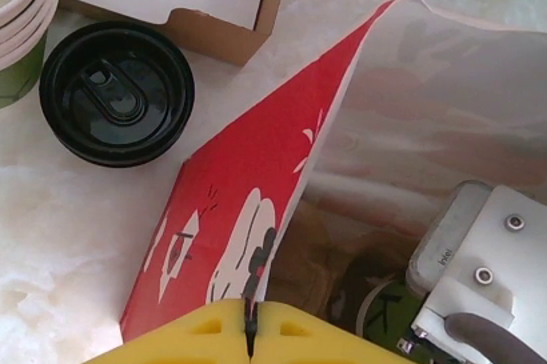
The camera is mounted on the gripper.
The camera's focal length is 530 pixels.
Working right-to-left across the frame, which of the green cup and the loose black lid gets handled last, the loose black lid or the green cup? The loose black lid.
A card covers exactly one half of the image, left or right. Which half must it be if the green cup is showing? Left.
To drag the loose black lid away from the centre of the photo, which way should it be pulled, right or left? Left.
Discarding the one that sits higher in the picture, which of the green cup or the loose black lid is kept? The green cup.
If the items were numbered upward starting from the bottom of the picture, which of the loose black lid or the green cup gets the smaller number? The green cup.
